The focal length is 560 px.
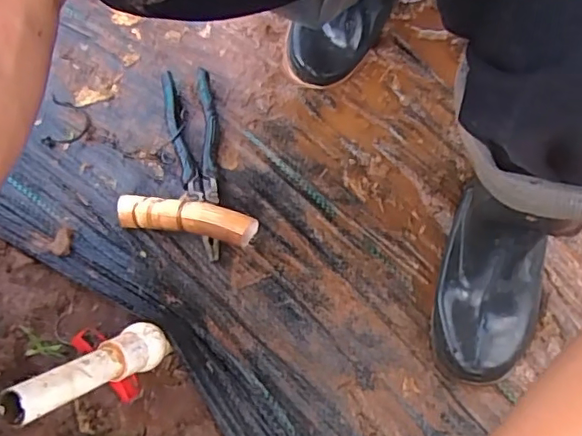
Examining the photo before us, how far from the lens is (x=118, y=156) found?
60.9cm

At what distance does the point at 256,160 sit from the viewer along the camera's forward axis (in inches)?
23.99

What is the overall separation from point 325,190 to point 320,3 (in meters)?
0.20

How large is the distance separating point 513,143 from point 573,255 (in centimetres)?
37.8

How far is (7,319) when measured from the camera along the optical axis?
1.688 feet

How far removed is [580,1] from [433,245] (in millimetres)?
428

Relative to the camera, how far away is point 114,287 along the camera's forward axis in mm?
515

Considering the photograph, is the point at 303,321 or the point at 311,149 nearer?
the point at 303,321

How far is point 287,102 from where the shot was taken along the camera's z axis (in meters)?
0.64

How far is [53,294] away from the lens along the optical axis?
52.5 centimetres

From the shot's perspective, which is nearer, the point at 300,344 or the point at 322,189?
the point at 300,344

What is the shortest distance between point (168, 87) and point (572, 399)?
50.0 centimetres

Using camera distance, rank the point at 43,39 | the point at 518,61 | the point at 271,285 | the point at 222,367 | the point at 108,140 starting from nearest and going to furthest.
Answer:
the point at 518,61 < the point at 43,39 < the point at 222,367 < the point at 271,285 < the point at 108,140

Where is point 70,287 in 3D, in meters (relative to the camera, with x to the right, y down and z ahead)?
(-0.210, 0.066, 0.531)

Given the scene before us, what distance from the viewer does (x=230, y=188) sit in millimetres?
598

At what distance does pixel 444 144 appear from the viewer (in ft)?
2.05

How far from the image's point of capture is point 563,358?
29.5 centimetres

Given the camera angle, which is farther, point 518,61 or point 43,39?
point 43,39

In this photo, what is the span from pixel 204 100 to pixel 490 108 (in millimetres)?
408

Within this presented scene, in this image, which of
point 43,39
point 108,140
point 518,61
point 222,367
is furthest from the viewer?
point 108,140

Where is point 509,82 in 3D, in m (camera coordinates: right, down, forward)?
(0.091, -0.056, 0.231)

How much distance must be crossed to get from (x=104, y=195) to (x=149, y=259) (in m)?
0.09

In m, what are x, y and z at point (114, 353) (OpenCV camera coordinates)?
(-0.137, 0.105, 0.432)
